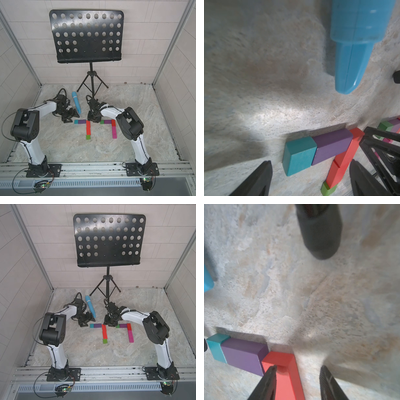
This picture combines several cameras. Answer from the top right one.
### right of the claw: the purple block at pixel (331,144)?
yes

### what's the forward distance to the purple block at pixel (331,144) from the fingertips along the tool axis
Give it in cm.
~2.6 cm

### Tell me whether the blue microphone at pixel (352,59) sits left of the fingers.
no

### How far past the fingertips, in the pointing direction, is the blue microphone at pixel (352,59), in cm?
~1.0 cm

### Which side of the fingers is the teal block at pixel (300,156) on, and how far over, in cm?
left by 1.1 cm

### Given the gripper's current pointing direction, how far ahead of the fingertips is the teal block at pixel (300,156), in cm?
~0.7 cm

